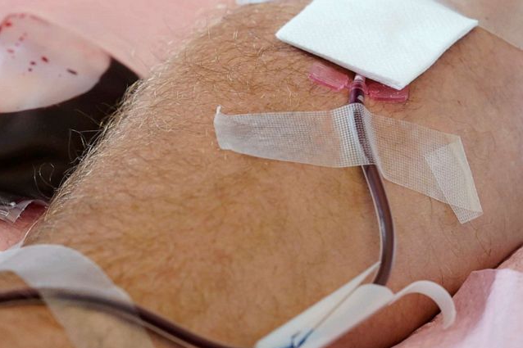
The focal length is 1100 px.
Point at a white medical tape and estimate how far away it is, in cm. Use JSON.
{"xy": [345, 150], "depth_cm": 38.3}
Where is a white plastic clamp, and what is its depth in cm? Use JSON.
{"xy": [332, 325], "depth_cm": 32.9}
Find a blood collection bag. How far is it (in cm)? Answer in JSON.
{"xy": [15, 109], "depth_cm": 46.3}
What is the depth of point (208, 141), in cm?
38.6
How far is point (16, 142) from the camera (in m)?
0.446
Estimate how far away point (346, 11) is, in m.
0.429
